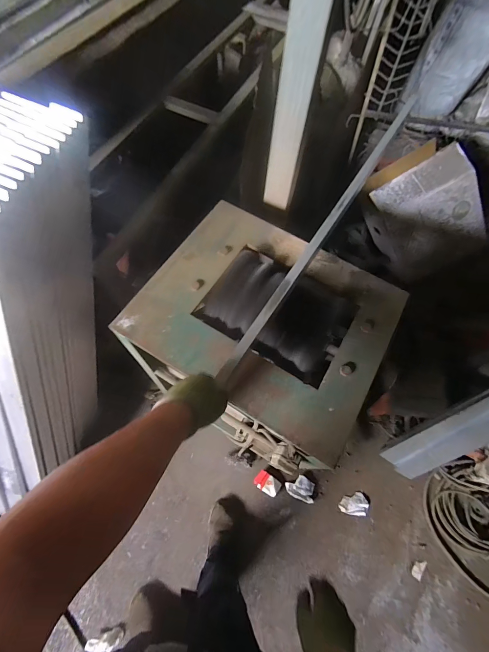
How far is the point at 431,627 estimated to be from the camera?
109.7cm

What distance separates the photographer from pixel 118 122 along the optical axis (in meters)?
1.360

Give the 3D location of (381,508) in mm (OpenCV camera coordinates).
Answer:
(561, 747, 1245)

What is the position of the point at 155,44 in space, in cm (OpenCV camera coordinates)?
(-38.5, -121.6, 130.8)

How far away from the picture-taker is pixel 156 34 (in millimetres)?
1286

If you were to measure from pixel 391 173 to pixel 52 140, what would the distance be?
49.00 inches

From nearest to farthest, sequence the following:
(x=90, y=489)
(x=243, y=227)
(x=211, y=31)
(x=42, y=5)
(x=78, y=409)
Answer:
(x=90, y=489), (x=243, y=227), (x=78, y=409), (x=211, y=31), (x=42, y=5)

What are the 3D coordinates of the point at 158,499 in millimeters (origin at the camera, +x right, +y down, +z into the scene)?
(-349, 700, 1226)

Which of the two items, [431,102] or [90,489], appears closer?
[90,489]

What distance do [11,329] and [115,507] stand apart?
22.57 inches

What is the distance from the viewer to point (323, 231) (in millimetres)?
702

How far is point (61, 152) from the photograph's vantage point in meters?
0.624

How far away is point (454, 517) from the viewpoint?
4.048 ft

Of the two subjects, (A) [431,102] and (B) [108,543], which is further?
(A) [431,102]

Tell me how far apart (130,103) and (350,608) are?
2.238 m

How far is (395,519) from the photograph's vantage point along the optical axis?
1235mm

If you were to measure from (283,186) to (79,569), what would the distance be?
2.990 feet

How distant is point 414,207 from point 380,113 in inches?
18.50

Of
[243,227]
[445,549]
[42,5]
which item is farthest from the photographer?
[42,5]

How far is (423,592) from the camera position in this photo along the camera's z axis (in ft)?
3.738

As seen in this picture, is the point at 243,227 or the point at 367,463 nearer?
the point at 243,227

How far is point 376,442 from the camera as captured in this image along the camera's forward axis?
1.345 metres

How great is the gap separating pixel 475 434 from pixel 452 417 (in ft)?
0.272
